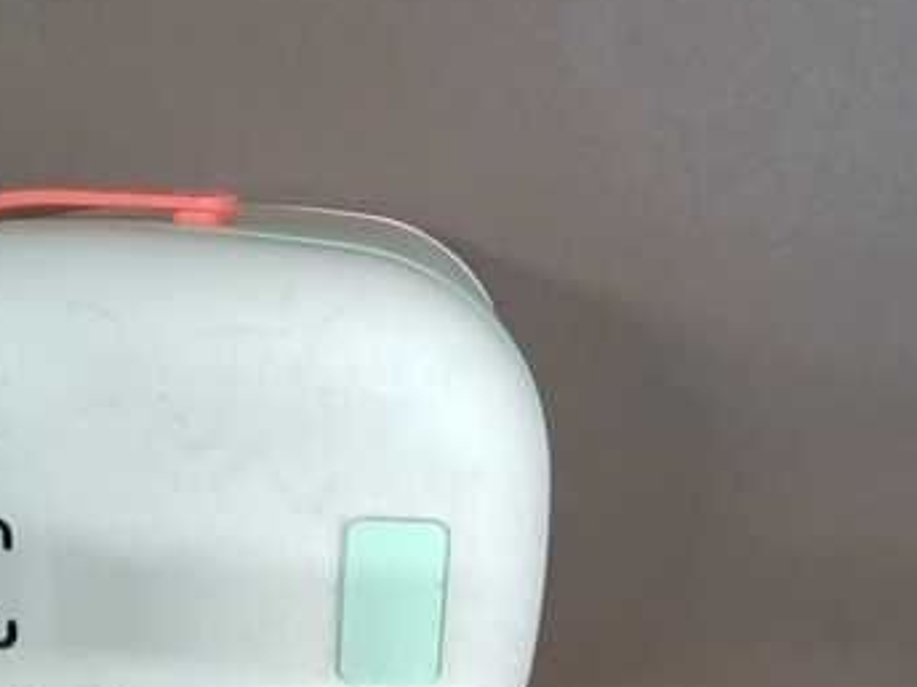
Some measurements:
**Question:** Looking at the button, how wide is it?
a. 26 millimetres
b. 49 millimetres
**Answer:** a. 26 millimetres

